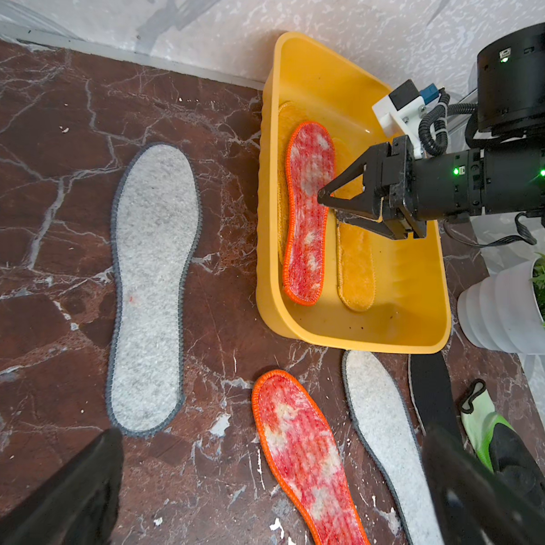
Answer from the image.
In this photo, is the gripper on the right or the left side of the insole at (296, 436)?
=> Left
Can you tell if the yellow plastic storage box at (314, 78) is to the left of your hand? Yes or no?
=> No
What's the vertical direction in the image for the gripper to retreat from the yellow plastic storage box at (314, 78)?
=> Down
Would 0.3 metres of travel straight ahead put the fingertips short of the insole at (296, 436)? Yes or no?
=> No
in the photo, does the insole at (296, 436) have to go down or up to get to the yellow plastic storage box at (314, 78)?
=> Up
